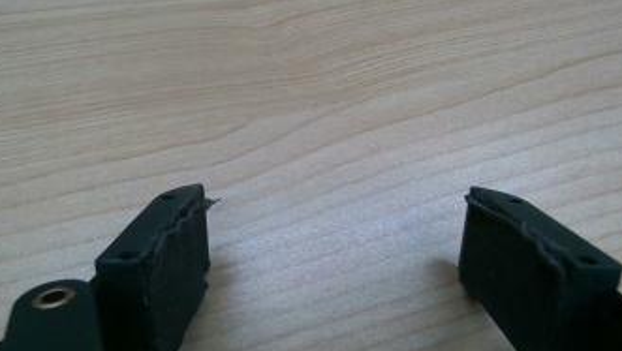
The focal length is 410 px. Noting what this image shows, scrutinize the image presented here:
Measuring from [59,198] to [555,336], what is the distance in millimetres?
124

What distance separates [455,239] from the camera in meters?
0.11

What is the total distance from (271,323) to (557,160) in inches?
3.89

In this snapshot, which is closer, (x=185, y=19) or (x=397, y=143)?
(x=397, y=143)

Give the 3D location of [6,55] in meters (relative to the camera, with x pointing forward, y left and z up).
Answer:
(0.149, 0.114, 0.045)

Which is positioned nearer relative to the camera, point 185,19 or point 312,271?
point 312,271

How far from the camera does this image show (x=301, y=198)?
0.12 metres

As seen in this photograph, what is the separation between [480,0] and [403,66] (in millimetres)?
56

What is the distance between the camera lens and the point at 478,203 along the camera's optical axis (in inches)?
3.25

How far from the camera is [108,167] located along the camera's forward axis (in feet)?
0.40

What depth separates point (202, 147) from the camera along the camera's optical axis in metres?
0.13

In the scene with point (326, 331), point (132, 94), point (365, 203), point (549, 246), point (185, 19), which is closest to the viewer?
point (549, 246)

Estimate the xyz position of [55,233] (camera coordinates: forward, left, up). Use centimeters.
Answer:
(10.8, 7.0, -1.6)

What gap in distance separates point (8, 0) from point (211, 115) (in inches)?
4.47

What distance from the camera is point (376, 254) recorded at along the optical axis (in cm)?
10.8

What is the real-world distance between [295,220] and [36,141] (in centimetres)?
8.7

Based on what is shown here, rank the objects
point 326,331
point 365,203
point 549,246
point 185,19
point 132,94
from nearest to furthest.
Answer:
point 549,246
point 326,331
point 365,203
point 132,94
point 185,19

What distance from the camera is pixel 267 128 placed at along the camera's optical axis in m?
0.13

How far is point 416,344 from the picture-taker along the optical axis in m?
0.10

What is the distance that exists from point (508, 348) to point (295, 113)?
90 millimetres

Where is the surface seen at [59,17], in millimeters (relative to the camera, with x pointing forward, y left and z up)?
(163, 102, 64)

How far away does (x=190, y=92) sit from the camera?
14.0cm

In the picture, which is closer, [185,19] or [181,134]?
[181,134]
